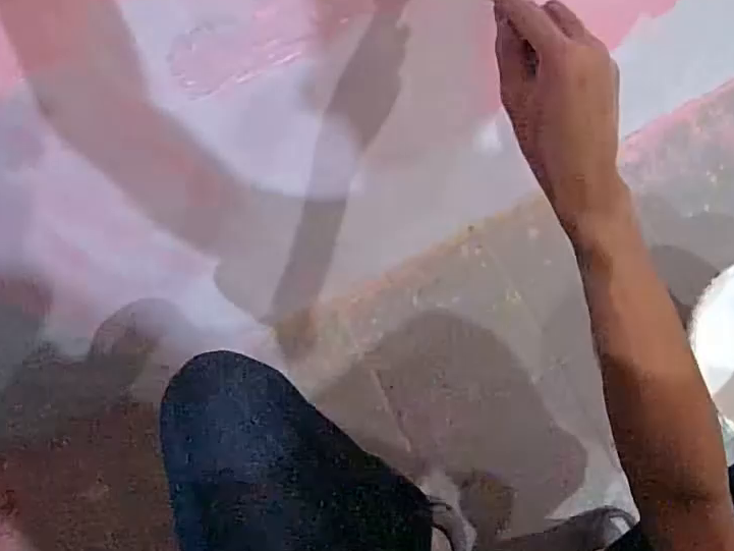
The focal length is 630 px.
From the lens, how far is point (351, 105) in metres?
0.65

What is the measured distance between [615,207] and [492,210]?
772 millimetres

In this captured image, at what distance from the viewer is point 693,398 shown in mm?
394

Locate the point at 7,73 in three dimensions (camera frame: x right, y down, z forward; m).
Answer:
(-0.253, -0.139, 0.371)

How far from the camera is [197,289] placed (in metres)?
0.85

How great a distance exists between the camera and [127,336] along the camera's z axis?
86.9cm

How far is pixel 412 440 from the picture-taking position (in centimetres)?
108.8

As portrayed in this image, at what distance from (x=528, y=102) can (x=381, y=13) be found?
205 millimetres

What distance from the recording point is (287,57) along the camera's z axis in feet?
1.70

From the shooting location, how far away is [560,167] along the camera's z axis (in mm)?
382

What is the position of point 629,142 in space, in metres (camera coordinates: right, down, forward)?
(0.547, -0.263, 1.192)

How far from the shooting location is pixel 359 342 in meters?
1.14

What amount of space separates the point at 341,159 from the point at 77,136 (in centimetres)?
33.8

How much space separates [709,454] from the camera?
1.275ft

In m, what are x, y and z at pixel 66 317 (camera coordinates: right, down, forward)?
(-0.390, 0.061, 0.748)
